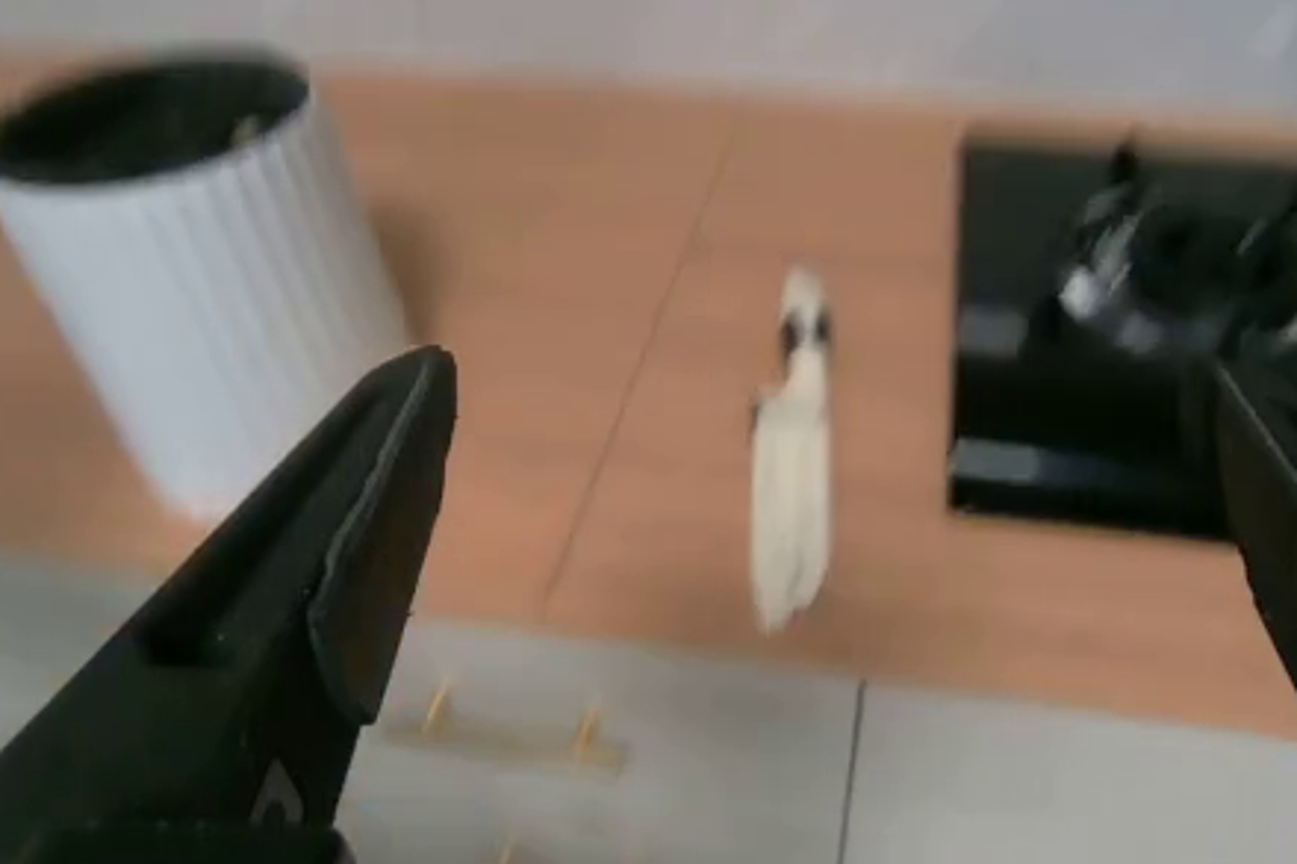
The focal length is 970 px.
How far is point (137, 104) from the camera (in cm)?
46.1
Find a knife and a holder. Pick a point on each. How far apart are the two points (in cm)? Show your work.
Knife: at (791, 455), depth: about 53.2 cm
Holder: at (196, 263), depth: about 41.7 cm
Difference across the image: about 27.7 cm
Depth difference = 53.2 - 41.7 = 11.5 cm
Distance = sqrt(difference across the image^2 + depth difference^2) = sqrt(27.7^2 + 11.5^2) = 30.0 cm
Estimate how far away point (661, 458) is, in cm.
54.9
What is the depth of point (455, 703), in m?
0.445
